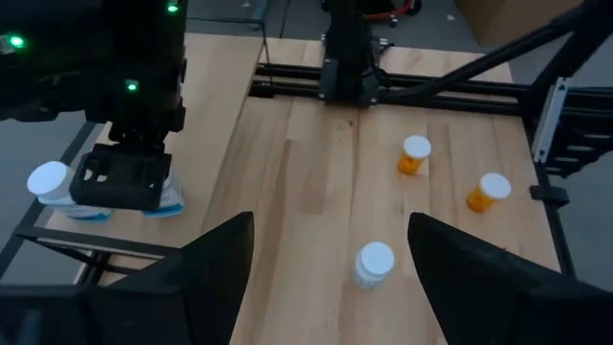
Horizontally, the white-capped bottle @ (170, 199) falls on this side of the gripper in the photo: left
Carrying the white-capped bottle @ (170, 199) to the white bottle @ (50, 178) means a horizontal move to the left in the frame.
